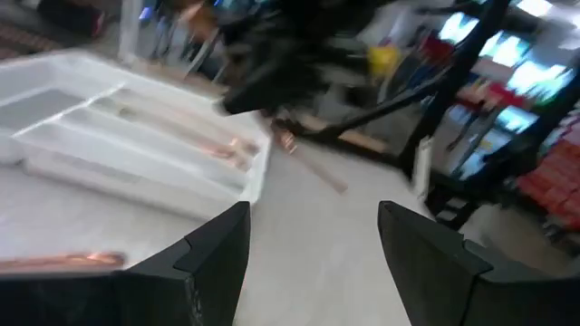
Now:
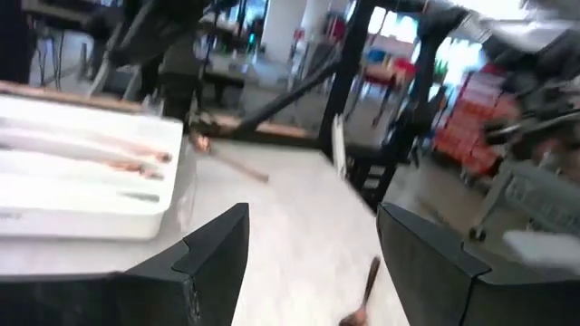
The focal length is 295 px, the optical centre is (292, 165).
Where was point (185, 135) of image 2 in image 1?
[272, 130]
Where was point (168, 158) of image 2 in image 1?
[255, 151]
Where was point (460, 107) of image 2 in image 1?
[560, 148]
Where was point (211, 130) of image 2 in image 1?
[296, 130]
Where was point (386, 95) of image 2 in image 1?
[470, 120]
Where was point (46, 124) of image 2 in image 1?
[159, 100]
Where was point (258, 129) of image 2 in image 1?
[341, 136]
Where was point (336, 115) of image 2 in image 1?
[426, 137]
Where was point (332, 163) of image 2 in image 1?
[410, 185]
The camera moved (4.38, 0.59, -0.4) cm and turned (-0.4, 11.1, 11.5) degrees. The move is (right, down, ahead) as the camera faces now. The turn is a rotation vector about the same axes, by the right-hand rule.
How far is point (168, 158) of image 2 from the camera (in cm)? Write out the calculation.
In image 1: (255, 151)
Lens distortion: small
Corrected for the turn = (255, 151) rotated by (0.4, -11.1, -11.5) degrees = (193, 162)
Disparity in x = 193 - 168 = 25 px
Pixels from centre = 193 - 292 = -99 px
Depth = (focal length * move right - pixels from centre * move ahead) / disparity = (295 * 4.38 - (-99) * (-0.4)) / 25 = (1292.1 - 39.6) / 25 = 1252.5 / 25 = 50.1 cm
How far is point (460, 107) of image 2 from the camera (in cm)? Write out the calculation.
In image 1: (560, 148)
Lens distortion: small
Corrected for the turn = (560, 148) rotated by (0.4, -11.1, -11.5) degrees = (463, 108)
Disparity in x = 463 - 460 = 3 px, too small to triangulate
Depth: about 352.2 cm
